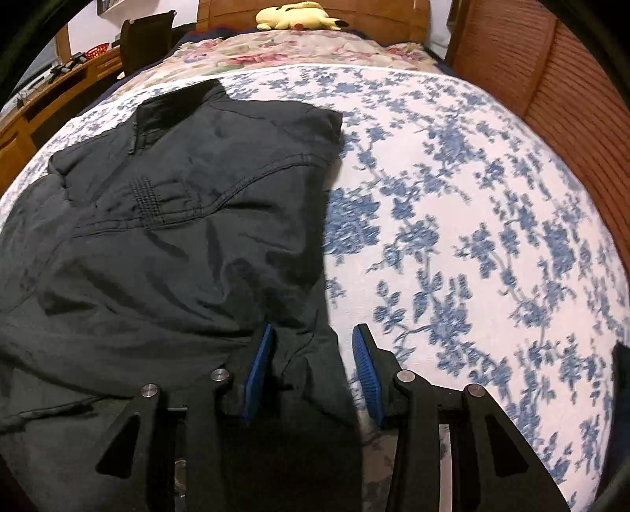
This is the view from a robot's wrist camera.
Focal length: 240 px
**Question:** How far does the surface at [414, 425] lie from the point of view of this shot in millimetres? Digits only.
**Answer:** 52

**Question:** distance camera the surface at [399, 414]
(in millimetres) Digits only.
**Answer:** 61

**Question:** How distant is the surface at [399, 414] from the surface at [419, 435] in millimetres? Digits only.
**Answer:** 14

**Question:** How far off is the surface at [419, 435] from whoever took this picture in millimetres? Digits only.
**Answer:** 48

